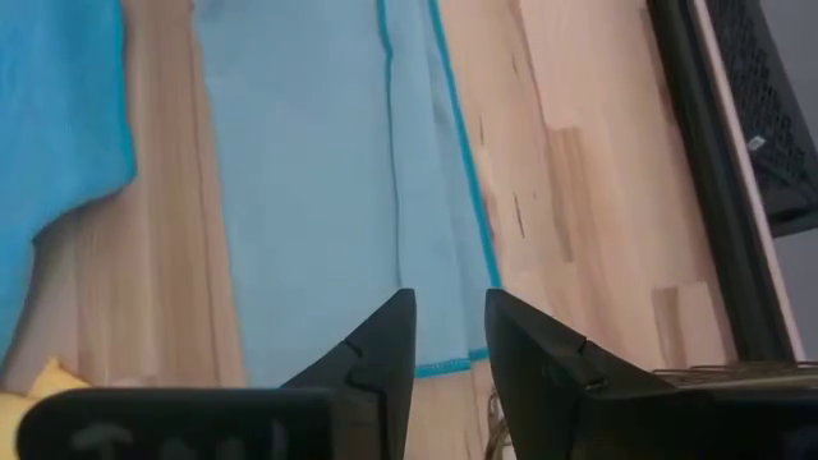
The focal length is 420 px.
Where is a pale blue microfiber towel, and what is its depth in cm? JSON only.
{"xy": [355, 222], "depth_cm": 26.2}
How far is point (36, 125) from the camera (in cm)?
24.5
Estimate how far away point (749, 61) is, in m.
0.610
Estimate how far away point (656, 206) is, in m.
0.277
